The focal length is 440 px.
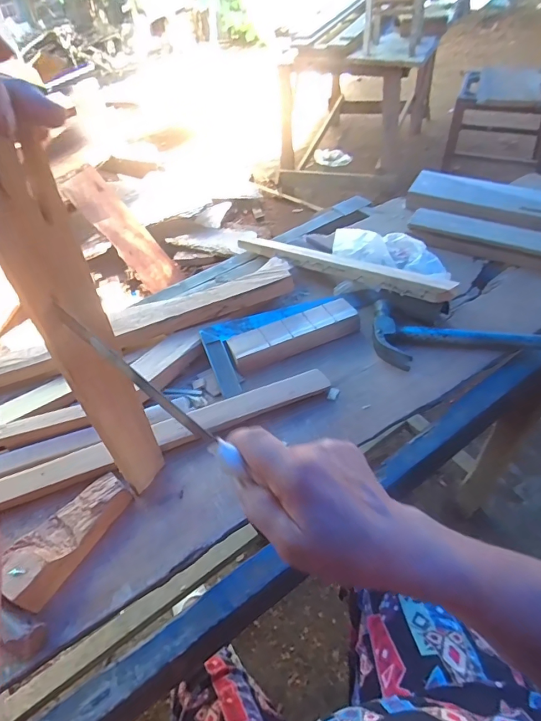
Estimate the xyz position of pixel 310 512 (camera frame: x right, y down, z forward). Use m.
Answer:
(0.021, 0.081, 0.233)

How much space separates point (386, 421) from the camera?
22.65 inches

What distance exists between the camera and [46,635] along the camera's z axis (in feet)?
1.331

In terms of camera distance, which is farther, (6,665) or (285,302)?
(285,302)

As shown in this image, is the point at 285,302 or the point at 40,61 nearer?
the point at 285,302

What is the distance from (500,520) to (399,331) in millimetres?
799

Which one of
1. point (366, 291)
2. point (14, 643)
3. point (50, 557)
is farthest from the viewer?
point (366, 291)

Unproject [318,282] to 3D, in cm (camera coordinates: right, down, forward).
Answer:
(8.5, -13.9, 77.6)

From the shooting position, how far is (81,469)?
20.57 inches

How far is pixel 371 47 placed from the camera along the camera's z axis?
75.40 inches

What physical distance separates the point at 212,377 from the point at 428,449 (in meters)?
0.301

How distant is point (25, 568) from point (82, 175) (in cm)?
174.0

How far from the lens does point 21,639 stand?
0.388m

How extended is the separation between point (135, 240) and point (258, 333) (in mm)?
1426

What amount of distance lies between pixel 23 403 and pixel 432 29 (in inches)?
93.42

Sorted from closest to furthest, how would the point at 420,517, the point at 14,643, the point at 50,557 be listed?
1. the point at 420,517
2. the point at 14,643
3. the point at 50,557

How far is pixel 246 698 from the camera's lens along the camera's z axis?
0.555m

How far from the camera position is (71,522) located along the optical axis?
1.528 ft

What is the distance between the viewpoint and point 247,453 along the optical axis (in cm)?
26.0

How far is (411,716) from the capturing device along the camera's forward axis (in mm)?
338

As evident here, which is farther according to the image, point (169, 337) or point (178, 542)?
point (169, 337)

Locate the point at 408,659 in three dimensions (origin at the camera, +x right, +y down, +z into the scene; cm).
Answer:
(14.7, 31.9, 46.8)

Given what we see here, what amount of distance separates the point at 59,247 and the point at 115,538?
343mm
